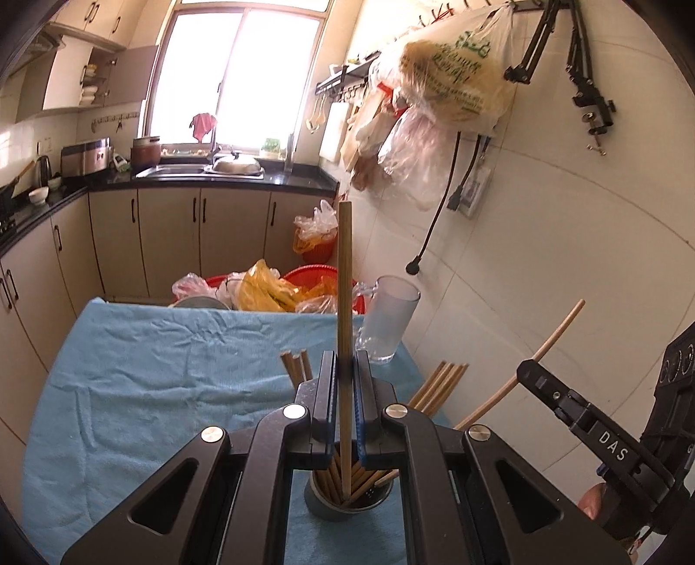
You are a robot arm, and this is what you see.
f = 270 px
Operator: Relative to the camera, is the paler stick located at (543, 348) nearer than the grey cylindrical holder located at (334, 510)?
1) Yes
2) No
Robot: 1) Yes
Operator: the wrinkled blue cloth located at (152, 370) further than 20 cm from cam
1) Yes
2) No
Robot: 1) Yes
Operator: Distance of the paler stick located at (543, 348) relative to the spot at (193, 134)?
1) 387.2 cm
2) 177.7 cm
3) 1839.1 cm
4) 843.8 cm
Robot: 2) 177.7 cm
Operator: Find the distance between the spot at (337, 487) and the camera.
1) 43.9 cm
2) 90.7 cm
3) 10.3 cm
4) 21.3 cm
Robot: 4) 21.3 cm
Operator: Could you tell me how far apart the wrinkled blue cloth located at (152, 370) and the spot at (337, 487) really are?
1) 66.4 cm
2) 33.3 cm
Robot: 2) 33.3 cm
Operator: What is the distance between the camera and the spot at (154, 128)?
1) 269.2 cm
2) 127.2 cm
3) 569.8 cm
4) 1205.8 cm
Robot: 2) 127.2 cm
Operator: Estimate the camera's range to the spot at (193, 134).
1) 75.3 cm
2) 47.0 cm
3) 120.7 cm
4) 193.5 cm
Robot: 3) 120.7 cm
